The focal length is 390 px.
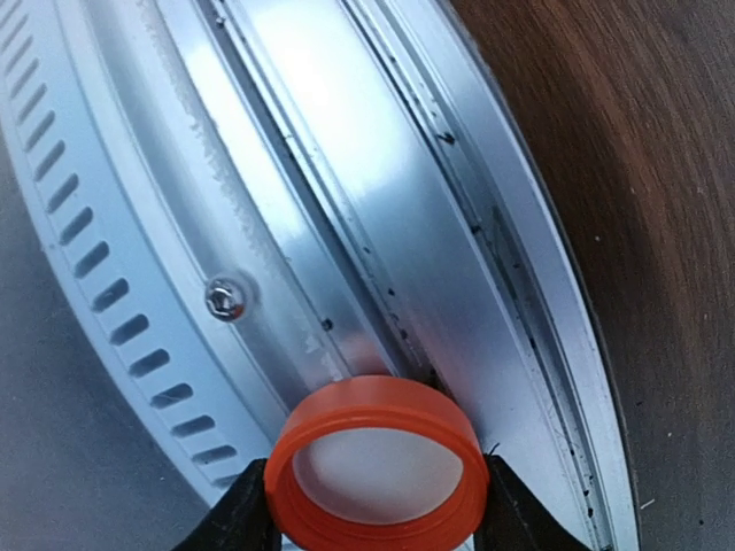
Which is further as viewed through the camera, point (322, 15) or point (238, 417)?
point (238, 417)

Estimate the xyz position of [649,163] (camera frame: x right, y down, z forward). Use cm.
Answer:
(6.8, -2.7, 7.6)

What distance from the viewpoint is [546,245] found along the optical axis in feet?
0.270

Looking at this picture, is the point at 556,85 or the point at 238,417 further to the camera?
the point at 238,417

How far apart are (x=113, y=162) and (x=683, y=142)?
148 millimetres

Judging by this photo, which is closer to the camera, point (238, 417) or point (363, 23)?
point (363, 23)

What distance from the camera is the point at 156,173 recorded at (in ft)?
0.271

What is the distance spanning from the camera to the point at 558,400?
0.299ft

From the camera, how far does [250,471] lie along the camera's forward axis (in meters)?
0.080

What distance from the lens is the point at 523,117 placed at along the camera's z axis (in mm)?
77

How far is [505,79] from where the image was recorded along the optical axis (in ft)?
0.247

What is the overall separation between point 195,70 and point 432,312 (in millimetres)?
80

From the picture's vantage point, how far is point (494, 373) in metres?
0.090

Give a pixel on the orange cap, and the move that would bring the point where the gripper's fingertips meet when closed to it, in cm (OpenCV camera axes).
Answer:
(345, 519), offset (-0.9, 1.2, -0.2)

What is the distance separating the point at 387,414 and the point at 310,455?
0.030 metres

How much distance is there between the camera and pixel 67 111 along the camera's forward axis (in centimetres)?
8.0

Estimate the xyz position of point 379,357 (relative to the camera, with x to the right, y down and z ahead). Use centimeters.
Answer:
(0.1, 2.0, 9.0)

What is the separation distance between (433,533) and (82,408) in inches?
4.64
